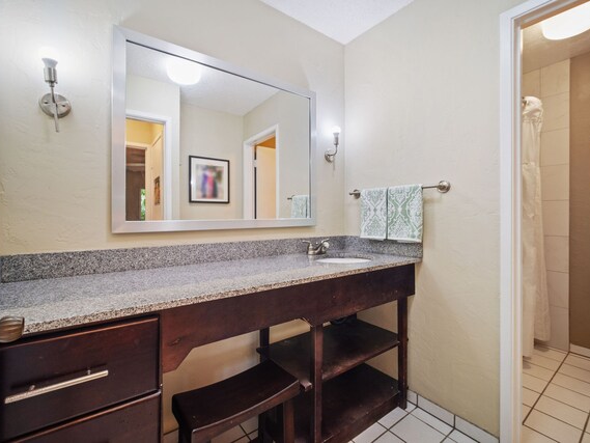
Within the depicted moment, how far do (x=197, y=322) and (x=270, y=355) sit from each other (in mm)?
721

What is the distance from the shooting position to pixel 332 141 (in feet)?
6.51

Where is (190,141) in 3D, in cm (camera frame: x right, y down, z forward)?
(-54, -41, 142)

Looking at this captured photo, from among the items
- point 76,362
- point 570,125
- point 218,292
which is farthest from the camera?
point 570,125

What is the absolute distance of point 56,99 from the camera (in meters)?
1.07

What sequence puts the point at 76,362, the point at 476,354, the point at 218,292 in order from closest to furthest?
the point at 76,362 → the point at 218,292 → the point at 476,354

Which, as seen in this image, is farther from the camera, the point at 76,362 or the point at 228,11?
the point at 228,11

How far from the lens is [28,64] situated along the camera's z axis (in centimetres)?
104

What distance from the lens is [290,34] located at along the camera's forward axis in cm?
177

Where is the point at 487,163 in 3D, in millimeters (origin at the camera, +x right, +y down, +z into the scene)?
(933, -281, 1373)

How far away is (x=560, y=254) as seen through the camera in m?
2.32

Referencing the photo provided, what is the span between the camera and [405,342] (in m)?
1.64

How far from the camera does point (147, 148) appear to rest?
50.5 inches

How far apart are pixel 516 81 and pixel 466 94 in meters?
0.21

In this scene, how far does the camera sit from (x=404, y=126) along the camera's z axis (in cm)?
171

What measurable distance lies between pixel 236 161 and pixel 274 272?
2.34 ft

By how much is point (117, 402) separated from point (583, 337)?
10.3 feet

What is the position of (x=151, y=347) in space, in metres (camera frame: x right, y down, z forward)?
(-0.41, 0.35, 0.78)

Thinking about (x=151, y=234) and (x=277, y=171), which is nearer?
(x=151, y=234)

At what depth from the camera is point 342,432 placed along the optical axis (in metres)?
1.33

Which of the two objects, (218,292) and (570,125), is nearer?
(218,292)

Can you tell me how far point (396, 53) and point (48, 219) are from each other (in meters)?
2.02

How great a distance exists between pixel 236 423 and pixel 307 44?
209 cm
